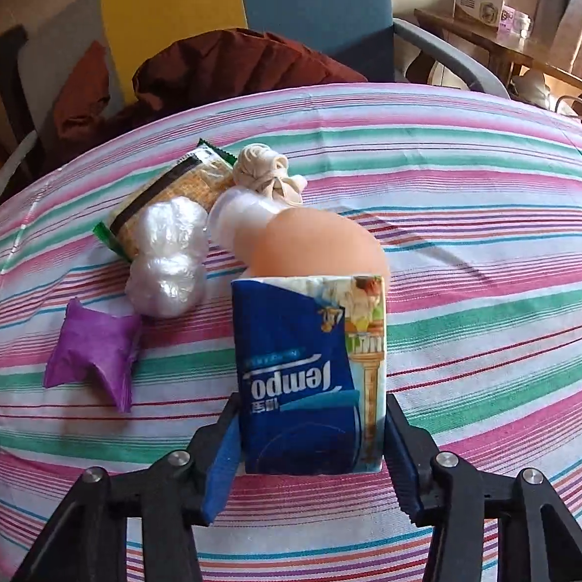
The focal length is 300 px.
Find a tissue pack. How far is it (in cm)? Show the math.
Position in the image: (309, 337)
Opposite edges: (237, 377), (385, 373)
Apparent size = sqrt((385 - 237)^2 + (377 - 373)^2) = 148 px
Actual size: about 5.1 cm
Distance = focal length * actual size / apparent size = 300 * 5.1 / 148 = 10.3 cm
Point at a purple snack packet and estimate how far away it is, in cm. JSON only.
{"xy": [95, 342], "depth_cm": 12.7}
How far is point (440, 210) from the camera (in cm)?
18.2
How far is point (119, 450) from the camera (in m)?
0.13
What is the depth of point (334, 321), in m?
0.10
